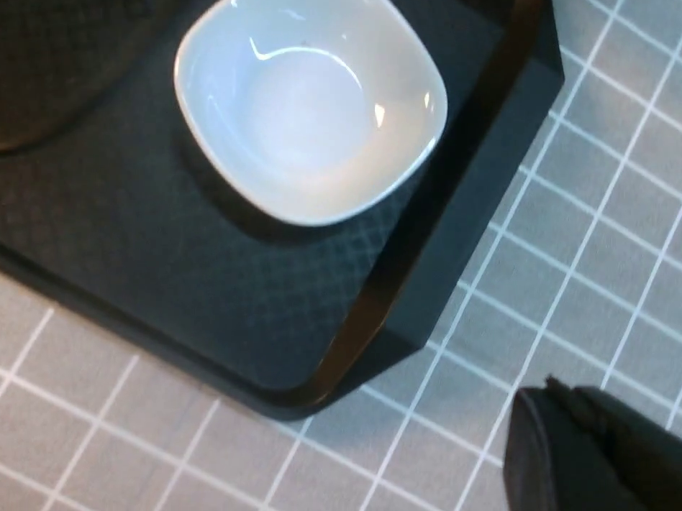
1. How far does pixel 580,306 lie from the point of view of this shot? Reply in plain English.
About 16.0 in from the camera.
2. Please compare pixel 624,282 and pixel 337,358 and say which is nearer to the camera. Reply in plain English.
Pixel 337,358 is nearer the lens.
3. Which is closest to the camera between pixel 18,363 and pixel 490,307? Reply in plain English.
Closer: pixel 18,363
4. Camera-to-pixel 224,163 range? Reply in plain English.
Roughly 13.4 in.
5. distance from camera to pixel 152,57? Reply in plain English.
That's 13.5 in.
6. Tell me the distance between pixel 152,57 and pixel 224,163. Reply in plain English.
Just about 2.7 in.
